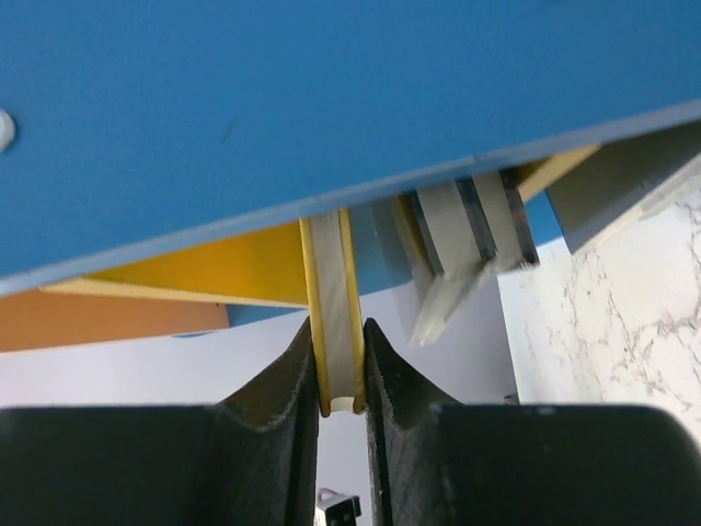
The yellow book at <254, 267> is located 0.14 meters from the end effector's fingertips.
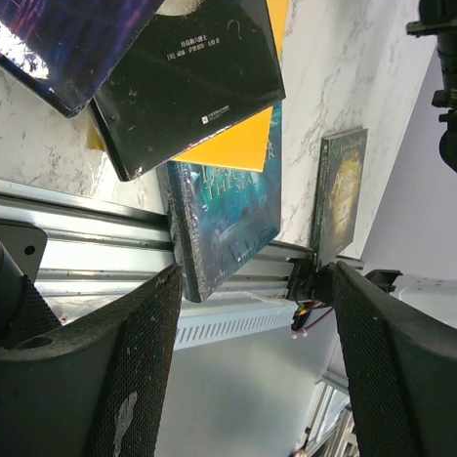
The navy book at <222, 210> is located 0.22 meters from the end effector's fingertips.
